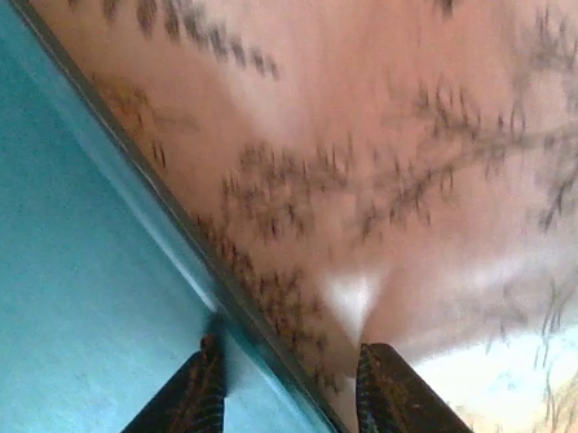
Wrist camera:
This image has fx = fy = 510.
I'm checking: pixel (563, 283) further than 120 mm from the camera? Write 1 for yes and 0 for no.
0
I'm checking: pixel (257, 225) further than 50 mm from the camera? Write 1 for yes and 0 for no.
1
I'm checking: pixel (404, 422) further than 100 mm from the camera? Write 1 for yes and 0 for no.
0
